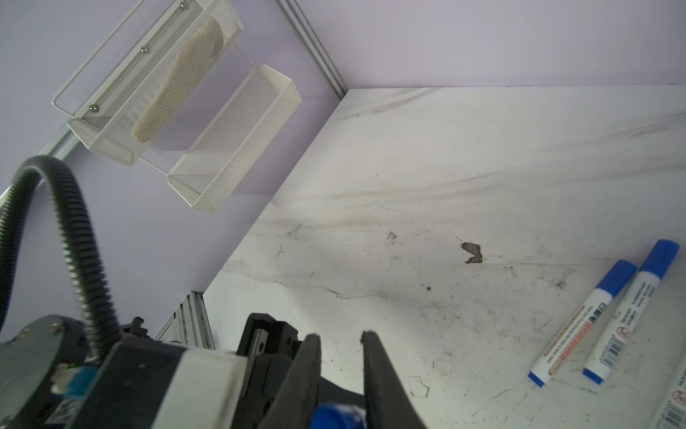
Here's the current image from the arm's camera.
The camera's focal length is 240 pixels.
The depth of point (56,29) is forty-one centimetres.
Point (174,326) is farther from the camera than point (472,275) by thirty-four centimetres.
The z-distance from the camera to point (263,326) is eighteen centimetres.
Measured from the camera, point (370,63) is fifty-nine centimetres away.
Of point (343,151) and point (508,409), the camera is closer to point (508,409).
